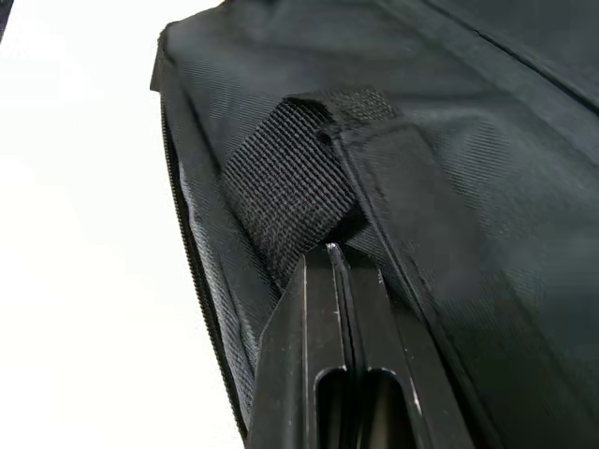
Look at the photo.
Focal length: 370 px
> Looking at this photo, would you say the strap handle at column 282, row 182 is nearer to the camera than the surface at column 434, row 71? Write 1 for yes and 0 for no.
1
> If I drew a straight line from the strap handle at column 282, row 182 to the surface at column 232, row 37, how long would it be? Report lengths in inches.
The distance is about 3.2 inches.
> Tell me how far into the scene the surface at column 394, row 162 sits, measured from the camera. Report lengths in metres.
The camera is 0.094 metres from the surface at column 394, row 162.
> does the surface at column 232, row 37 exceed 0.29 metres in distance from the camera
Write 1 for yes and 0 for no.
0
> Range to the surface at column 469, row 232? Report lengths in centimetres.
Approximately 9.0 centimetres.
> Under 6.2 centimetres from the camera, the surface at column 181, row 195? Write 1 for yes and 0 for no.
0
